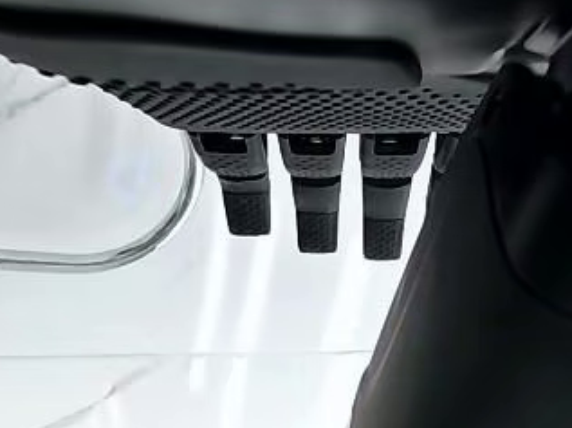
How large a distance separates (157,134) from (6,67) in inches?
5.80

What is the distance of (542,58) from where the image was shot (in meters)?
0.059

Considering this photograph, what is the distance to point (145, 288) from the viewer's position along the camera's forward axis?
65.6 cm

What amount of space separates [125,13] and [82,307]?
0.616 m

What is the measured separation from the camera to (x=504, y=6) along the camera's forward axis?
0.179 ft

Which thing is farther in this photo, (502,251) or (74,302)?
(74,302)

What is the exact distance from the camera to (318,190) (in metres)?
0.175

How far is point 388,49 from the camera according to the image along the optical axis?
0.063 meters

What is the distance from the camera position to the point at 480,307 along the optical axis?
6.4 centimetres

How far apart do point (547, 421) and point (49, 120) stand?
1.968 feet

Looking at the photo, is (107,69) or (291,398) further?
(291,398)

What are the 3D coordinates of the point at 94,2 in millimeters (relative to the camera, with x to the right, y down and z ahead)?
(-21, -23, 64)

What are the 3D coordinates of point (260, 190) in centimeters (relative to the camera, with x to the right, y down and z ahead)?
(-0.7, -0.6, 15.3)

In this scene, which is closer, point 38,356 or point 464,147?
point 464,147

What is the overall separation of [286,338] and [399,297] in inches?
26.93

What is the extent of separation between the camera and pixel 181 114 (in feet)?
0.322

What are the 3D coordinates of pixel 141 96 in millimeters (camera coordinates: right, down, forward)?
(-22, -18, 89)

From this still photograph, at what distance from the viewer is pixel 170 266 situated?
2.169ft

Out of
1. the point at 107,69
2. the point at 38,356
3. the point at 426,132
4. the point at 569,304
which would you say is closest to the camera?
the point at 569,304

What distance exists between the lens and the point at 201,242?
669 millimetres

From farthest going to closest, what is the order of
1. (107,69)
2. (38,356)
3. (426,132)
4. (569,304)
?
(38,356) → (426,132) → (107,69) → (569,304)

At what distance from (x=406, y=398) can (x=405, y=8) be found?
52mm

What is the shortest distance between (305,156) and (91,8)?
83 mm
